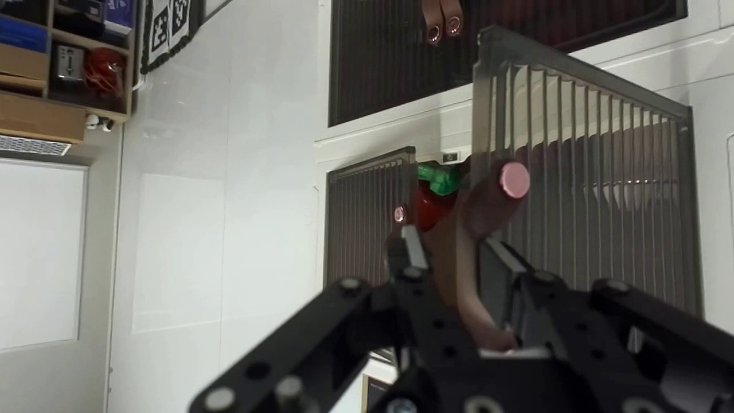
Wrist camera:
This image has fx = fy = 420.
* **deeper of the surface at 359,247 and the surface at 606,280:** surface at 359,247
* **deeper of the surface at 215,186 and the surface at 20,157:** surface at 20,157
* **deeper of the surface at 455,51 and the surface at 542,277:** surface at 455,51
